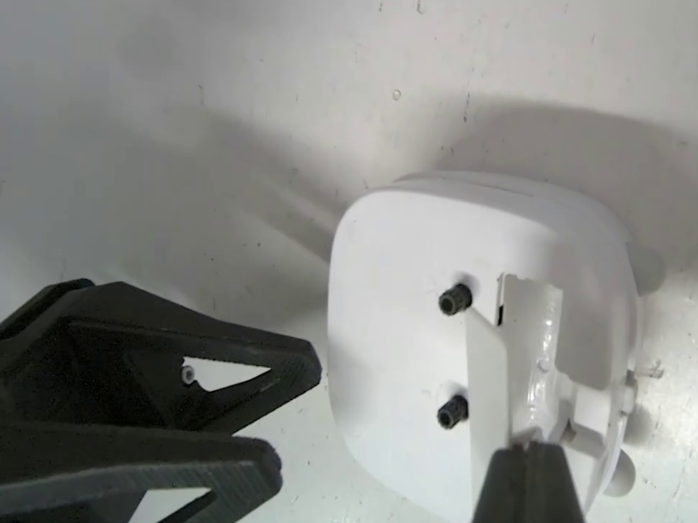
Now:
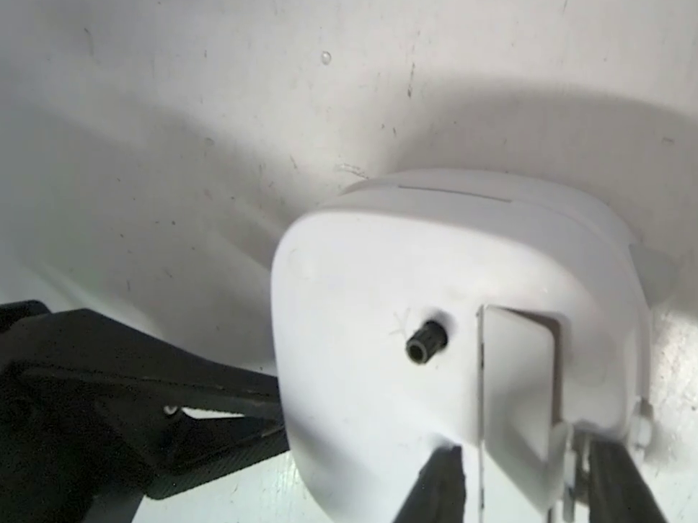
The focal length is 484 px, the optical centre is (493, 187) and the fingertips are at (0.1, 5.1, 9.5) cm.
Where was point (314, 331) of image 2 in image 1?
[364, 289]
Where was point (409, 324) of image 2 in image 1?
[442, 285]
